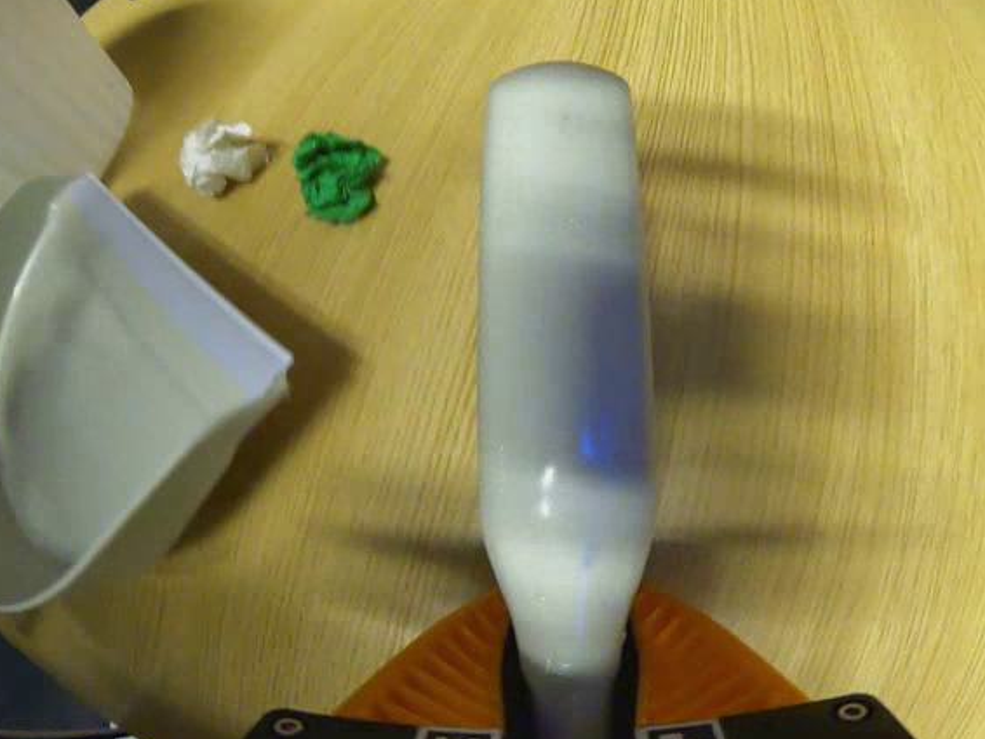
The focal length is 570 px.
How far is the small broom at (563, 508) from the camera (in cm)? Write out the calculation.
Real size ≈ 3.1 cm
Opposite edges: (481, 510), (653, 506)
Size in the image = √((653 − 481)² + (510 − 506)²) = 172 px
Depth = focal length × real size / size in the image = 570 × 3.1 / 172 = 10.3 cm
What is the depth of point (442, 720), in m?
0.08
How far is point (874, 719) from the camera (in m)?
0.06
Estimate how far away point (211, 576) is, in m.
0.17
